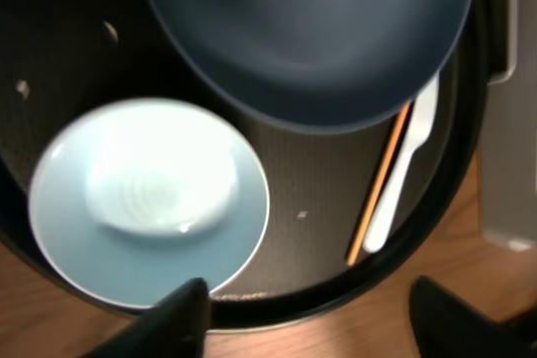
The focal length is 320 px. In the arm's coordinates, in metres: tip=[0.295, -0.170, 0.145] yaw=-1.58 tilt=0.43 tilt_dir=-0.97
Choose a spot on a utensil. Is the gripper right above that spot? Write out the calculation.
Utensil: pixel (423, 112)
Spot straight below the gripper: (237, 187)
Offset right in the image ≈ 0.154 m
Offset up in the image ≈ 0.051 m
Image right, in the arm's axes = (cos(yaw), sin(yaw)) = (cos(-1.58), sin(-1.58)) = (-0.009, -1.000)
Image up, in the arm's axes = (-sin(yaw), cos(yaw)) = (1.000, -0.009)
Move = offset right × image right + offset up × image up = 0.154 × (-0.009, -1.000) + 0.051 × (1.000, -0.009) = (0.050, -0.154) m
Target = tip + move = (0.295, -0.170) + (0.050, -0.154) = (0.345, -0.324) m
Distance to move = √(0.050² + (-0.154)²) = 0.162 m
Lined up (within 0.02 m)? 0.162 ≥ 0.02, so no
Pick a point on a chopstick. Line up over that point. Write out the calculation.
Chopstick: pixel (371, 203)
Spot straight below the gripper: (237, 187)
Offset right in the image ≈ 0.109 m
Offset up in the image ≈ -0.024 m
Image right, in the arm's axes = (cos(yaw), sin(yaw)) = (cos(-1.58), sin(-1.58)) = (-0.009, -1.000)
Image up, in the arm's axes = (-sin(yaw), cos(yaw)) = (1.000, -0.009)
Move = offset right × image right + offset up × image up = 0.109 × (-0.009, -1.000) + (-0.024) × (1.000, -0.009) = (-0.025, -0.109) m
Target = tip + move = (0.295, -0.170) + (-0.025, -0.109) = (0.270, -0.279) m
Distance to move = √((-0.025)² + (-0.109)²) = 0.112 m
Lined up to begin with (within 0.02 m)? 0.112 ≥ 0.02, so no
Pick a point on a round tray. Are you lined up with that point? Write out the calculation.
Round tray: pixel (87, 65)
Spot straight below the gripper: (237, 187)
Offset right in the image ≈ -0.084 m
Offset up in the image ≈ 0.077 m
Image right, in the arm's axes = (cos(yaw), sin(yaw)) = (cos(-1.58), sin(-1.58)) = (-0.009, -1.000)
Image up, in the arm's axes = (-sin(yaw), cos(yaw)) = (1.000, -0.009)
Move = offset right × image right + offset up × image up = -0.084 × (-0.009, -1.000) + 0.077 × (1.000, -0.009) = (0.078, 0.083) m
Target = tip + move = (0.295, -0.170) + (0.078, 0.083) = (0.373, -0.087) m
Distance to move = √(0.078² + 0.083²) = 0.114 m
Lined up (within 0.02 m)? 0.114 ≥ 0.02, so no
